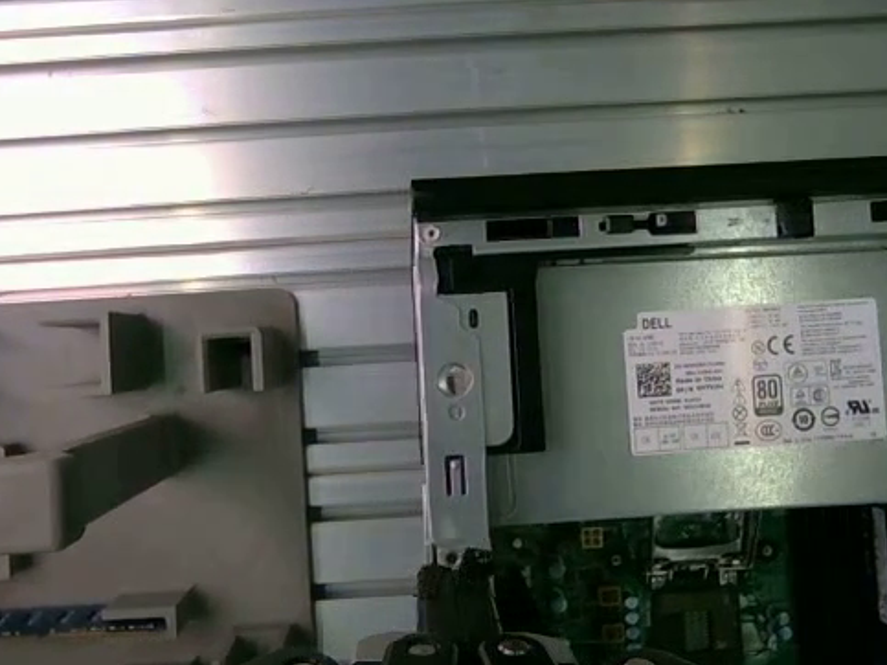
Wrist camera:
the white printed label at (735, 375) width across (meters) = 0.04
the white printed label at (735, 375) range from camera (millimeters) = 217
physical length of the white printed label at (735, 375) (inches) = 3
